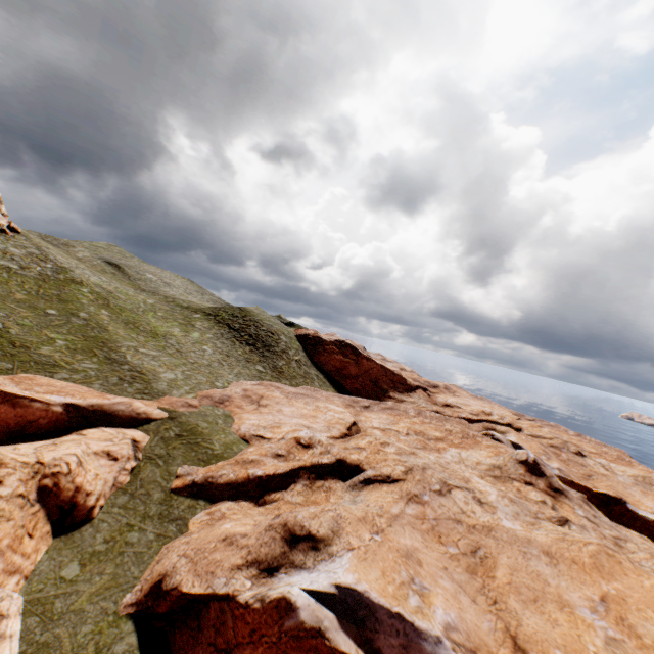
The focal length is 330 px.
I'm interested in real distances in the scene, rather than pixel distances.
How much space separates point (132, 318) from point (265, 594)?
37.7 metres

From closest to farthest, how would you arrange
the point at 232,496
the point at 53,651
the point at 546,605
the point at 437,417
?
the point at 53,651 → the point at 546,605 → the point at 232,496 → the point at 437,417

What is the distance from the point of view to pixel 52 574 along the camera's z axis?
1437 centimetres

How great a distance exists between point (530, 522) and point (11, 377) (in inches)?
1474

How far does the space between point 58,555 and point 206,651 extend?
8253mm

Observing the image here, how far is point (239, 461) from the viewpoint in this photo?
23719 mm

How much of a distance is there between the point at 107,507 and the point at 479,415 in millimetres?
55498

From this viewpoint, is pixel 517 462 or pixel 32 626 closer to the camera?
pixel 32 626

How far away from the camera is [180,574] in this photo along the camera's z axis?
577 inches

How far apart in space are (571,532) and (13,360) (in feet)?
138

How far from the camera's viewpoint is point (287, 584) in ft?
42.7

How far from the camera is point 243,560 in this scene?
14891 mm

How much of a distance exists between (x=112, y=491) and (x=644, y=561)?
1466 inches

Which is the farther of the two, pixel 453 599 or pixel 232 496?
pixel 232 496

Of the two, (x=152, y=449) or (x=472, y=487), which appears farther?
(x=472, y=487)

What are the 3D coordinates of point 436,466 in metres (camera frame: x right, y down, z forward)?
(9.79, 12.43, 29.14)

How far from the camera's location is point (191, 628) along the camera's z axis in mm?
13789

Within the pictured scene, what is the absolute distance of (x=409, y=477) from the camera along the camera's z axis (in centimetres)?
2362

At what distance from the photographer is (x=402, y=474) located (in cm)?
2381

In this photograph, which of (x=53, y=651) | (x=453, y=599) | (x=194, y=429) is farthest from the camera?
(x=194, y=429)

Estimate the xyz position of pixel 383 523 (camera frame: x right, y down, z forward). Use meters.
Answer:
(3.01, 10.45, 17.38)

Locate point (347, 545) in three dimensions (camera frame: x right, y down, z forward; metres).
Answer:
(0.99, 10.34, 15.49)

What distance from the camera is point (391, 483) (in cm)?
2277
